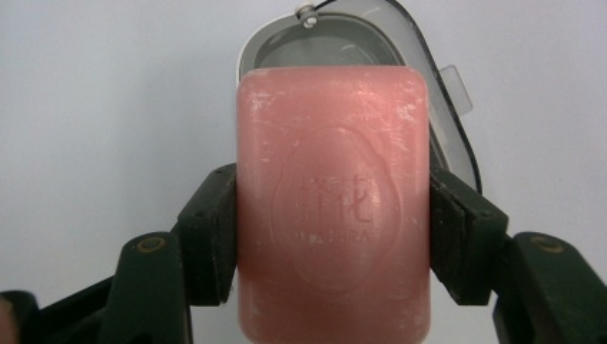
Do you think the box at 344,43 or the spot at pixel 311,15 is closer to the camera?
The spot at pixel 311,15 is the nearer one.
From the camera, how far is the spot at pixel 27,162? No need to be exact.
186 mm, roughly.
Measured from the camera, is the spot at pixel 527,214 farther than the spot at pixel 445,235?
Yes
